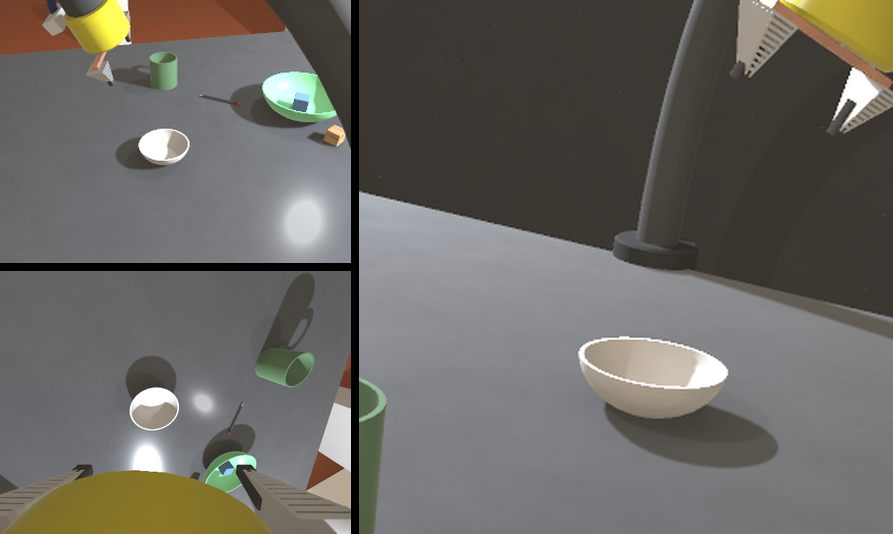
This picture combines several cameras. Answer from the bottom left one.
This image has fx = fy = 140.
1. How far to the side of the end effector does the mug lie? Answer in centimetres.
22.0 to the right
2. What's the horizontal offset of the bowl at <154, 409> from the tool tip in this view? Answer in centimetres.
4.3 to the left
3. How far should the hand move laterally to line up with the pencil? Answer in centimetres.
17.8 to the right
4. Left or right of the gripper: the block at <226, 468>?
right
